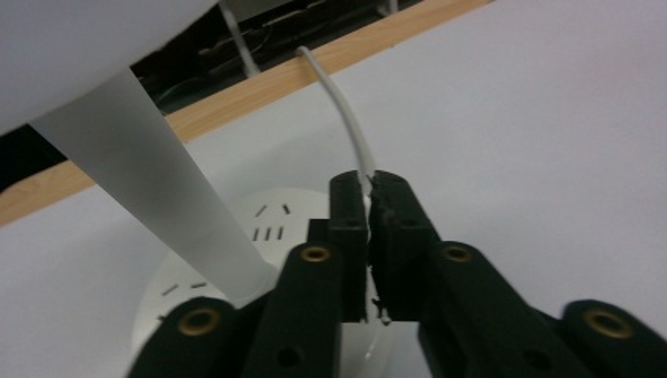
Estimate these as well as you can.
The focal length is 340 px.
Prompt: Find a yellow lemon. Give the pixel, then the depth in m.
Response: No yellow lemon in view, so I can't say.

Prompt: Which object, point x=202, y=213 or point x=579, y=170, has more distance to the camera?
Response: Point x=579, y=170 lies farther out.

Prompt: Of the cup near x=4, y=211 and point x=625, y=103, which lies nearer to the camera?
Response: I'd need a view that shows the cup, and this one doesn't.

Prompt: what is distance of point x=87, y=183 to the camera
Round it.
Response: Point x=87, y=183 sits about 0.30 meters away.

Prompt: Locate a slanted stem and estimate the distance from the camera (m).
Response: x=158, y=196, 0.09 meters

